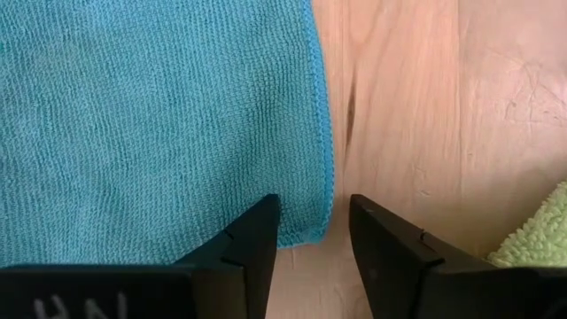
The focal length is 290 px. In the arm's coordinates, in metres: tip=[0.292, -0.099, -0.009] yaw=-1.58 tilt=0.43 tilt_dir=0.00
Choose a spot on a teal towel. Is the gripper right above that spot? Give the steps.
Teal towel: pixel (164, 120)
Spot straight below the gripper: (312, 211)
Error right in the picture ≈ -0.054 m
Error up in the picture ≈ 0.034 m
Picture right, in the arm's axes = (cos(yaw), sin(yaw)) = (cos(-1.58), sin(-1.58)) = (-0.009, -1.000)
Picture up, in the arm's axes = (-sin(yaw), cos(yaw)) = (1.000, -0.009)
Move = error right * picture right + error up * picture up = -0.054 * (-0.009, -1.000) + 0.034 * (1.000, -0.009) = (0.034, 0.054) m
New position = tip + move = (0.292, -0.099) + (0.034, 0.054) = (0.326, -0.045) m
Length of the move = sqrt(0.034^2 + 0.054^2) = 0.064 m
Lined up (within 0.02 m)? 0.064 >= 0.02, so no
